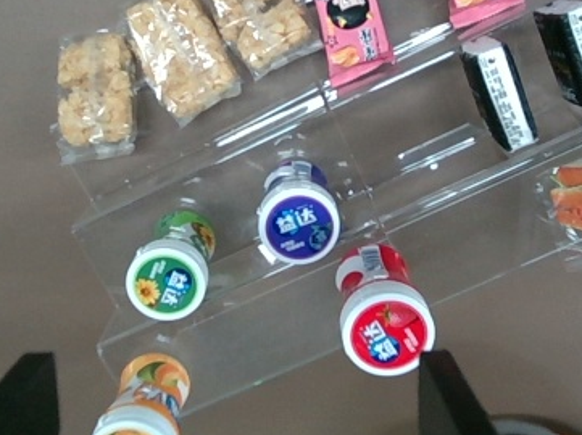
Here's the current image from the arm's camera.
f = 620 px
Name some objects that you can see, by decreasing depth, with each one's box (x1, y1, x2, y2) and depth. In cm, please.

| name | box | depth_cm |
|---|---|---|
| wrapped oat snack | [56, 31, 135, 164] | 53.0 |
| black and white package | [461, 37, 537, 151] | 41.8 |

